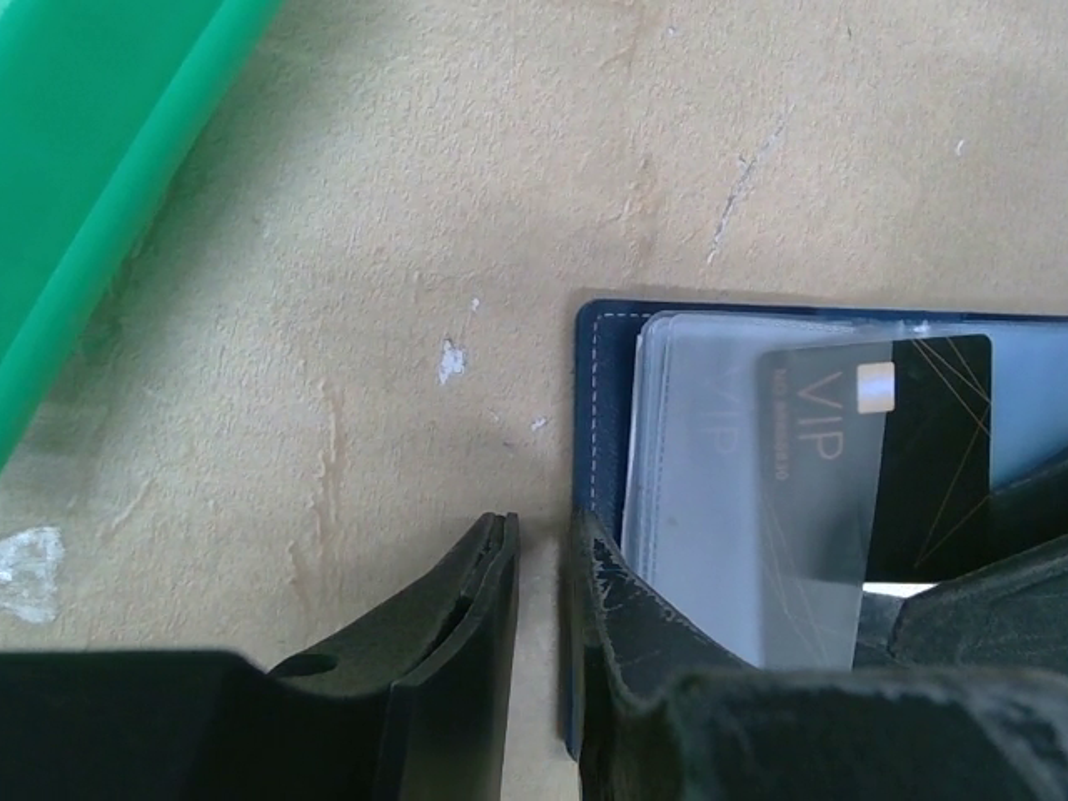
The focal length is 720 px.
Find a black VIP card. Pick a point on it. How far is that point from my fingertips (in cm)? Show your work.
Where the fingertips would meet: pixel (542, 529), depth ~ 14.8 cm
Black VIP card: pixel (876, 409), depth ~ 16.1 cm
Forward = object depth - fingertip depth = 16.1 - 14.8 = 1.3 cm
Right of the fingertips ~ 7.5 cm
Down from the fingertips ~ -2.4 cm
Total distance = sqrt(forward**2 + right**2 + down**2) = sqrt(1.3**2 + 7.5**2 + (-2.4)**2) = 8.0 cm
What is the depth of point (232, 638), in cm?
13.8
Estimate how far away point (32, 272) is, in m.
0.091
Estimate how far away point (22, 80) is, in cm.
8.3
